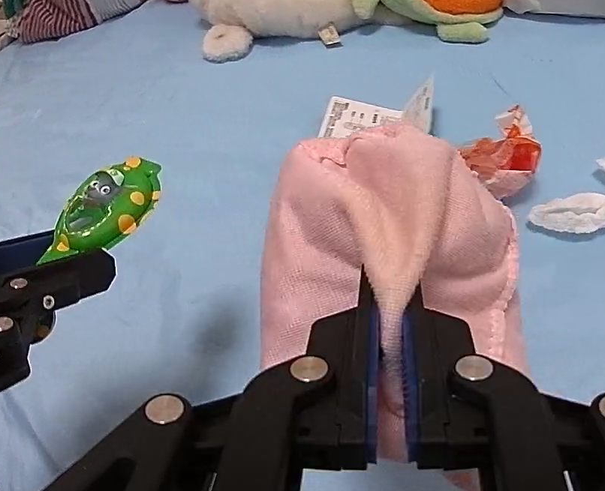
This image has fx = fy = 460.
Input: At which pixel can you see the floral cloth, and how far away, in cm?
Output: not found
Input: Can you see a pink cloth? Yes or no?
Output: yes
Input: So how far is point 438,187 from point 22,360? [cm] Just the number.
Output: 12.5
